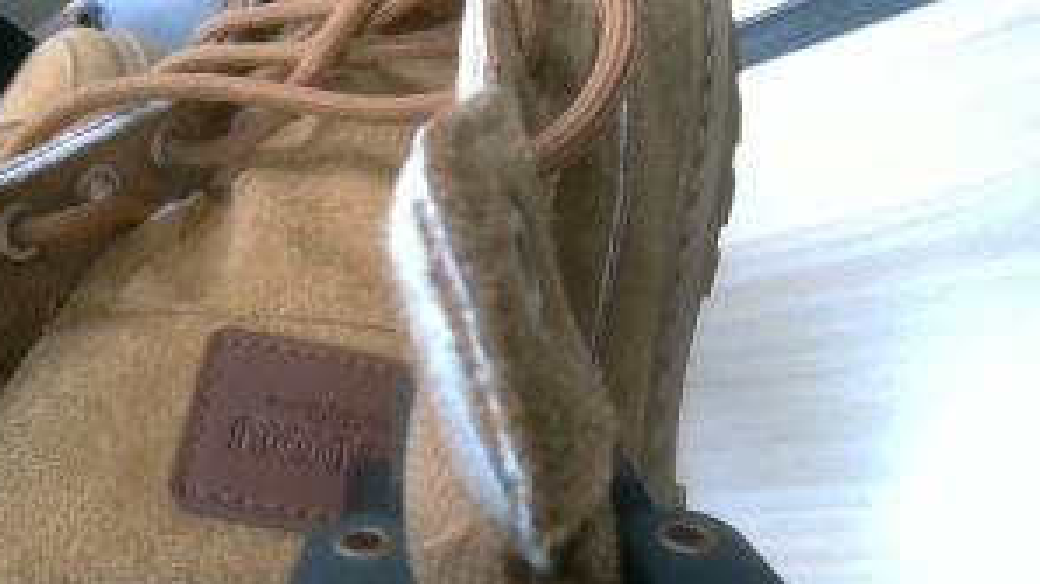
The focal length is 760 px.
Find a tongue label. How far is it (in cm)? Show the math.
Location: (281, 431)
Edges: (270, 525), (307, 340)
Size in the image = sqrt((307 - 270)^2 + (525 - 340)^2) = 189 px
True size: about 2.9 cm
Distance = focal length * true size / size in the image = 760 * 2.9 / 189 = 11.7 cm
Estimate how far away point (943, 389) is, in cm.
30.0
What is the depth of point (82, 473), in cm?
10.8
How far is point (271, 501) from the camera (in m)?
0.11
